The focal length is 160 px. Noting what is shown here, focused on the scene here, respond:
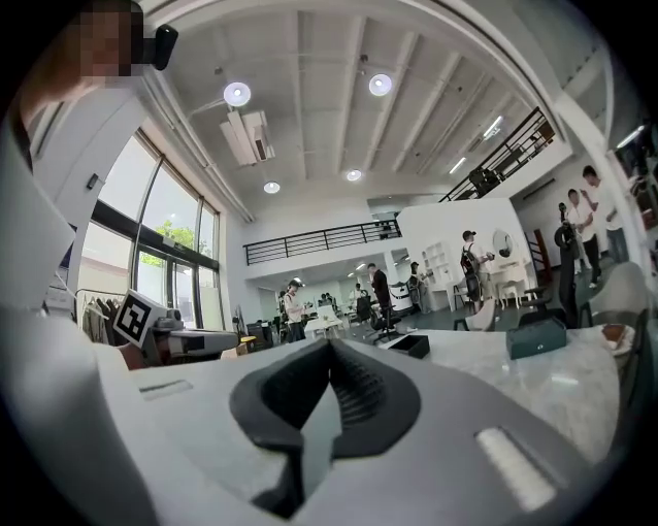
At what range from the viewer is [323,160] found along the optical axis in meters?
5.46

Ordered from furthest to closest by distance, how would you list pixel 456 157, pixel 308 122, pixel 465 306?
pixel 456 157
pixel 308 122
pixel 465 306

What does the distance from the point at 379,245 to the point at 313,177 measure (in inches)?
160.40

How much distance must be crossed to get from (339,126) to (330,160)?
4.993 ft

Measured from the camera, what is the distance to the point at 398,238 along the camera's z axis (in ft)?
19.47

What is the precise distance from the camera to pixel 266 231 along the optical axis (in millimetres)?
5760

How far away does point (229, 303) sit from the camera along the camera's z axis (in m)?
3.88

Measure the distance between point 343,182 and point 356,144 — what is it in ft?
5.60

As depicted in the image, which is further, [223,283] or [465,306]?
[223,283]

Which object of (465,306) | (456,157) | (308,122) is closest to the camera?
(465,306)

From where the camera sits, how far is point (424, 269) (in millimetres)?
4776

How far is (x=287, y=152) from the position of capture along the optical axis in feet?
15.14

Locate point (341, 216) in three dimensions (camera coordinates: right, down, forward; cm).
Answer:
(52.0, -189.8, 610.2)

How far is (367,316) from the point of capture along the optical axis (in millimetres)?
3560

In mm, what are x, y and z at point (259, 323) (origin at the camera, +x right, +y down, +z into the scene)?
(-2047, 1779, 4187)

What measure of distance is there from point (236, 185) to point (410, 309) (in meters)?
7.84

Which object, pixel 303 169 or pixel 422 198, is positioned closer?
pixel 303 169

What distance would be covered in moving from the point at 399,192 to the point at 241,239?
7.18 m

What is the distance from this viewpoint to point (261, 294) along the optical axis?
6524 millimetres

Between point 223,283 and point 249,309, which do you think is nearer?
point 223,283

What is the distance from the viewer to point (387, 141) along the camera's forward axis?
5.03 meters

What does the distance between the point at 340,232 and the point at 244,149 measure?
4197 mm

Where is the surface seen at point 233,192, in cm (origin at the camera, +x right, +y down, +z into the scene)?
(-298.9, -221.3, 417.5)
